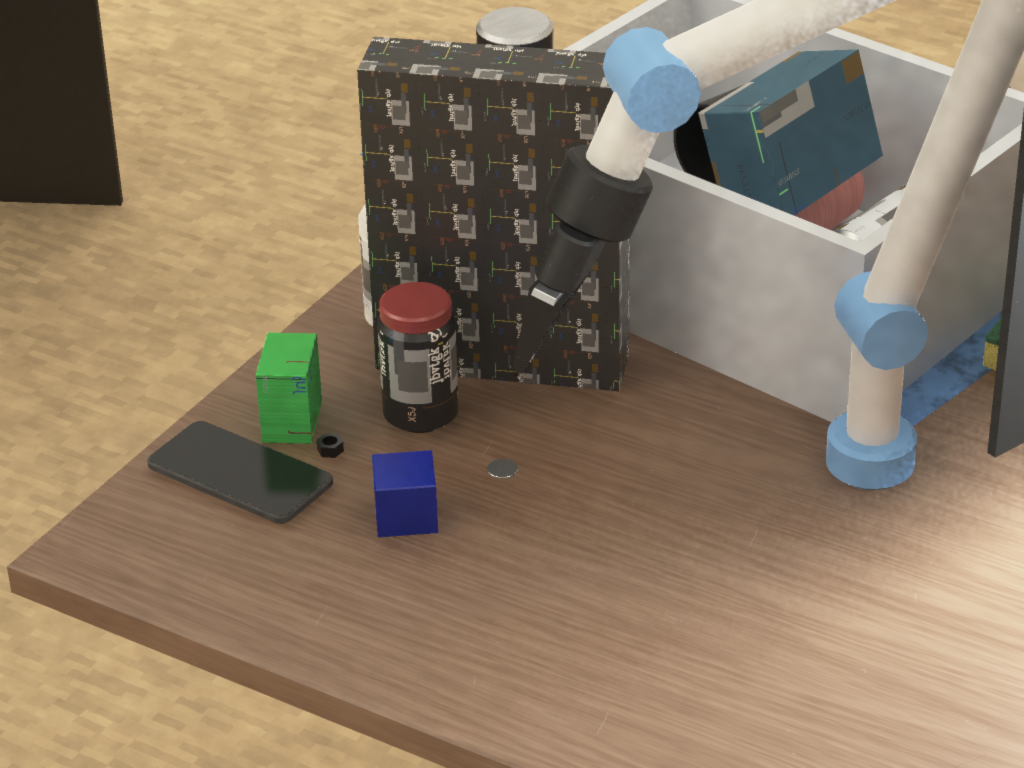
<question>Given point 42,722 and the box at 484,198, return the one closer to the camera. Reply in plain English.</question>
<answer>Measured from the camera, the closer of point 42,722 and the box at 484,198 is the box at 484,198.</answer>
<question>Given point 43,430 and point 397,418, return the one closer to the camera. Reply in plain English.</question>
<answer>Measured from the camera, the closer of point 43,430 and point 397,418 is point 397,418.</answer>
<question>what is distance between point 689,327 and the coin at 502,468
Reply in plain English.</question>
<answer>Measured point to point, point 689,327 and the coin at 502,468 are 0.7 feet apart.</answer>
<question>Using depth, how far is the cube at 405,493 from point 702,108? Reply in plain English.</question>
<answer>The 3D distance between the cube at 405,493 and point 702,108 comes to 1.6 feet.</answer>
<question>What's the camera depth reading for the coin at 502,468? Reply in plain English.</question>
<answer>The coin at 502,468 has a depth from the camera of 6.8 feet.</answer>
